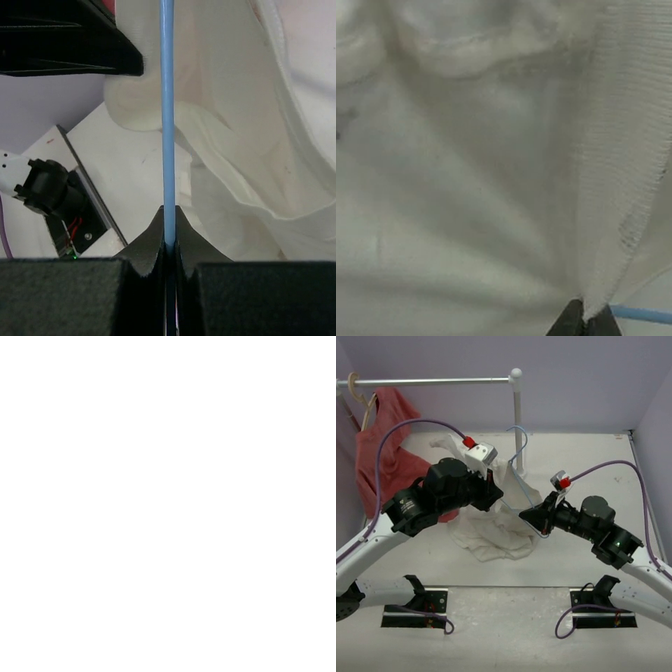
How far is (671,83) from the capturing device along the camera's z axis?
0.151 m

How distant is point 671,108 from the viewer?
0.497ft

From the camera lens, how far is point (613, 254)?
155 millimetres

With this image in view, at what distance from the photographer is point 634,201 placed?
15.6 centimetres

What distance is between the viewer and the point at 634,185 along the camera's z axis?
157 millimetres

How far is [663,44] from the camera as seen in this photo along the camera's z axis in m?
0.151
